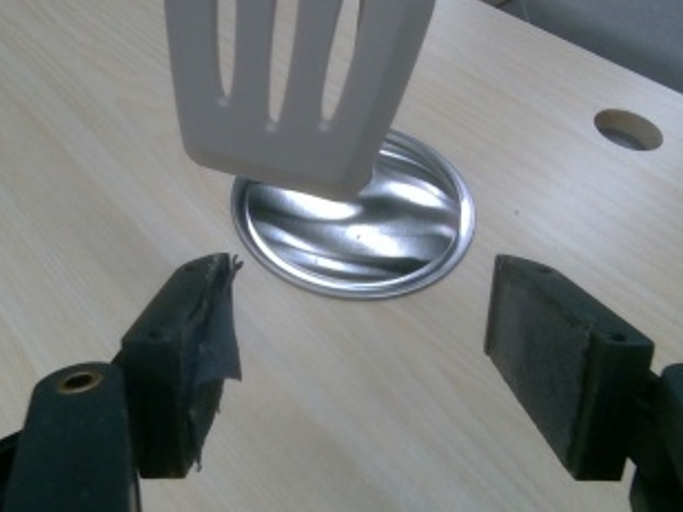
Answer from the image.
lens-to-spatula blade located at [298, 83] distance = 13.4 centimeters.
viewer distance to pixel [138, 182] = 29.3 centimeters.
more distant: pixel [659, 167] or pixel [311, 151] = Pixel [659, 167].
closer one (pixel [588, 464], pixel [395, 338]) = Pixel [588, 464].
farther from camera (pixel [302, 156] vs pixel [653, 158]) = Pixel [653, 158].
